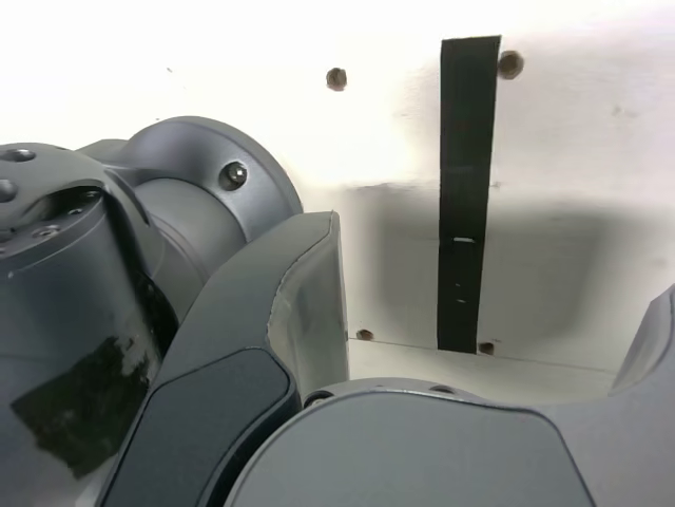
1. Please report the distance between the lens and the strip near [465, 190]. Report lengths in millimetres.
approx. 172 mm
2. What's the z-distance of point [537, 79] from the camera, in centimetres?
approx. 14.4 cm
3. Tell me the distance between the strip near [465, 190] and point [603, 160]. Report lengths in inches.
approx. 2.0 in
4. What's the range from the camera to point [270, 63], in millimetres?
approx. 168 mm
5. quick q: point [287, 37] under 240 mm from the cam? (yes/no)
yes
